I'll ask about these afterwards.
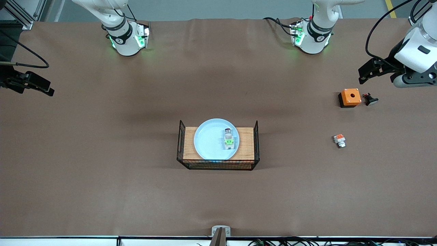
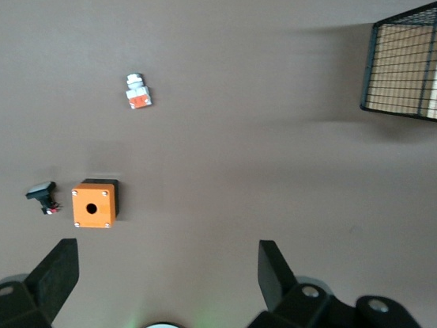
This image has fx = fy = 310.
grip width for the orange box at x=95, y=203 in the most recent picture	8.4 centimetres
